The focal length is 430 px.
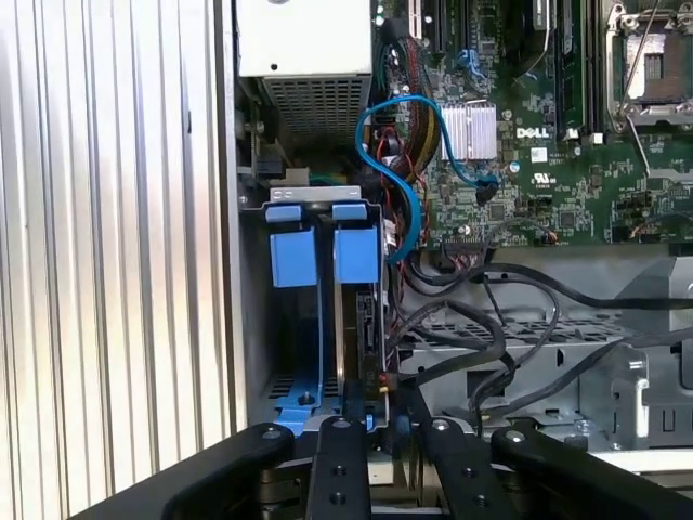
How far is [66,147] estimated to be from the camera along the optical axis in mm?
356

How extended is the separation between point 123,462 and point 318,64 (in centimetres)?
35.8

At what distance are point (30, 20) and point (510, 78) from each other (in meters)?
0.397

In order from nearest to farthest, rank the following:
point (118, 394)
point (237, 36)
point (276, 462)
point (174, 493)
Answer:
1. point (174, 493)
2. point (276, 462)
3. point (237, 36)
4. point (118, 394)

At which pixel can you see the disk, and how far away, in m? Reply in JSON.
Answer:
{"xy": [362, 324], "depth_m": 0.215}

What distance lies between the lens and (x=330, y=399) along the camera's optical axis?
24.0 cm

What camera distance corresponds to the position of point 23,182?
0.356 meters

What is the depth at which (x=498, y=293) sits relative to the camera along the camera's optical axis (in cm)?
35.6

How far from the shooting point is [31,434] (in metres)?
0.362

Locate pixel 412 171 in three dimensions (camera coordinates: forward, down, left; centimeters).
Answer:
(28.7, -6.3, -4.4)

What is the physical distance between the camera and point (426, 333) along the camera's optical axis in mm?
300

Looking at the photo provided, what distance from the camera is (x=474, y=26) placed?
0.339 metres

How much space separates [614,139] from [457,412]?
10.14 inches

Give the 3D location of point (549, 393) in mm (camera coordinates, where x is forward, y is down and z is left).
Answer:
(258, 78, -124)

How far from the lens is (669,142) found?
0.346m

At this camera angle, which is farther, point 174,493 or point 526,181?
point 526,181

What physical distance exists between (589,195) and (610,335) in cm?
12.2

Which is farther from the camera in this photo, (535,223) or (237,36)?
(535,223)

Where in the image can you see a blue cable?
(413,207)
